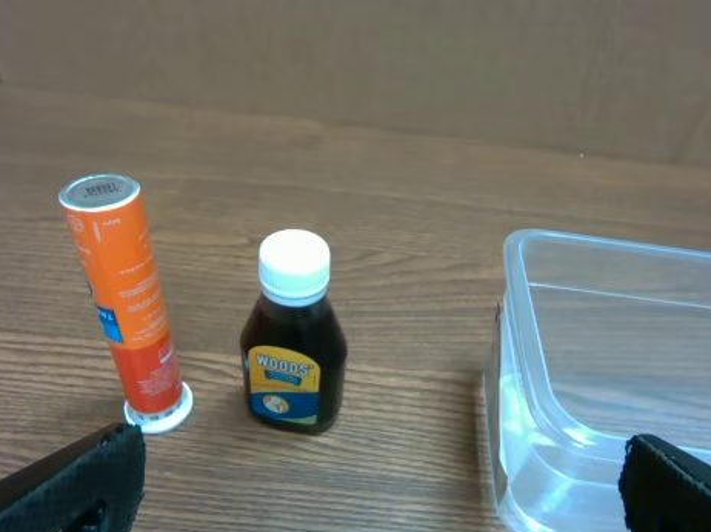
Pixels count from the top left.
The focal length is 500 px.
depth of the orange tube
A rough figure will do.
20cm.
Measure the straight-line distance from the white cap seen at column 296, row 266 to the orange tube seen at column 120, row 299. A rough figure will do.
7cm.
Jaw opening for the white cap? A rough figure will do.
3cm.
